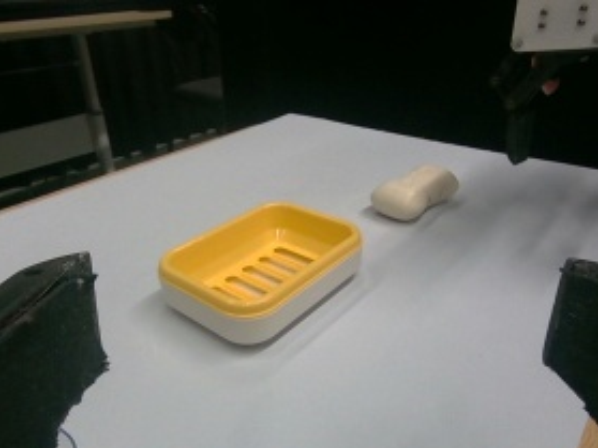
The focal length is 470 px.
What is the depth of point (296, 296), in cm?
28.4
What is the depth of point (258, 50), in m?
1.240
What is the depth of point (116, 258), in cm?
38.4
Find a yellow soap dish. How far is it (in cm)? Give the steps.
Location: (245, 277)
Edge pixels: (183, 312), (354, 227)
Span in the image = sqrt((354 - 183)^2 + (312 - 227)^2) = 191 px
True span: about 13.4 cm
Depth = focal length * true span / span in the image = 470 * 13.4 / 191 = 33.0 cm
